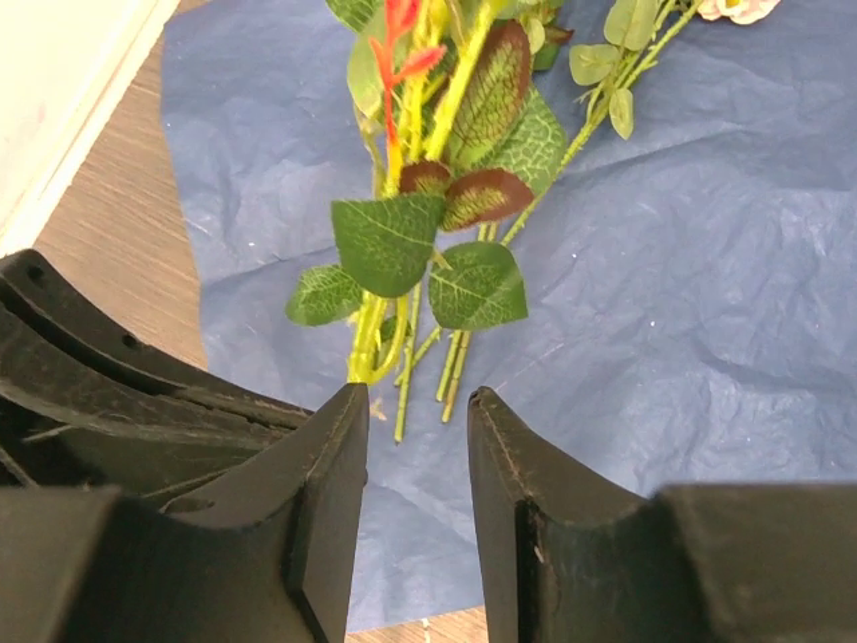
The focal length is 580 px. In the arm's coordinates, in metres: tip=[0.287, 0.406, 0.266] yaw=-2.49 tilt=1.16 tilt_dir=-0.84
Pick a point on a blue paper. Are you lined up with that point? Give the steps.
Blue paper: at (757, 340)
Spot straight below the gripper: (491, 456)
Gap right in the picture ≈ 0.172 m
Gap up in the picture ≈ 0.069 m
Picture right, in the arm's axes = (cos(yaw), sin(yaw)) = (cos(-2.49), sin(-2.49)) = (-0.795, -0.606)
Picture up, in the arm's axes = (-sin(yaw), cos(yaw)) = (0.606, -0.795)
Move = gap right × picture right + gap up × picture up = 0.172 × (-0.795, -0.606) + 0.069 × (0.606, -0.795) = (-0.095, -0.159) m
Target = tip + move = (0.287, 0.406) + (-0.095, -0.159) = (0.192, 0.247) m
Distance to move = √((-0.095)² + (-0.159)²) = 0.185 m
Lined up (within 0.02 m)? 0.185 ≥ 0.02, so no
